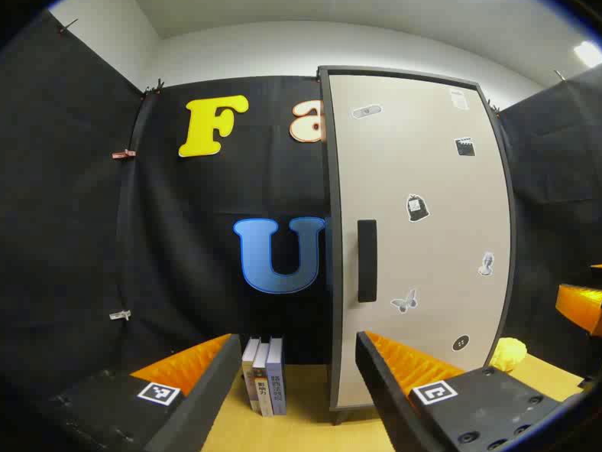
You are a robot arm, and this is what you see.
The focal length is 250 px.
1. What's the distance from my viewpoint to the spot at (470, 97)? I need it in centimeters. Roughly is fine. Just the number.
40
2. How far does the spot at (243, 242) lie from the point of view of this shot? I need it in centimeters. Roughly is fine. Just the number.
85
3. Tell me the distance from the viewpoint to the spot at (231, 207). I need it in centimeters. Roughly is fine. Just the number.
87
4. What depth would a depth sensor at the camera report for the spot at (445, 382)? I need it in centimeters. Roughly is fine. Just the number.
7
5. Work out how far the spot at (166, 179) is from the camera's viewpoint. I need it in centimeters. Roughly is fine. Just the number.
85
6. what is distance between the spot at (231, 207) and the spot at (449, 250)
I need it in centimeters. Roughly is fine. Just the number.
73
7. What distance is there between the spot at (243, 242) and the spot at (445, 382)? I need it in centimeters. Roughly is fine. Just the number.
83
